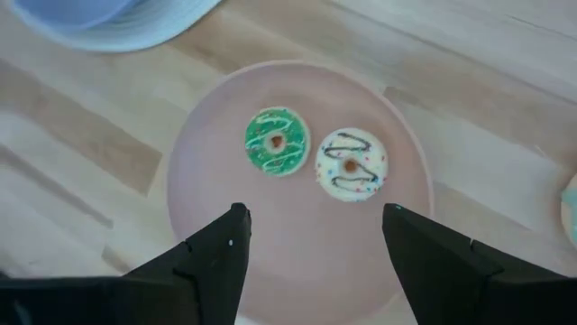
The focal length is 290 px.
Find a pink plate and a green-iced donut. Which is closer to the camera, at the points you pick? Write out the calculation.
Pink plate: pixel (297, 272), depth ≈ 22.9 cm
Green-iced donut: pixel (277, 142), depth ≈ 20.6 cm
Comparison: 20.6 < 22.9
Closer: green-iced donut
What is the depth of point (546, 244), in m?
0.187
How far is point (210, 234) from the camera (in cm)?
8.0
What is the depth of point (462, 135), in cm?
19.3
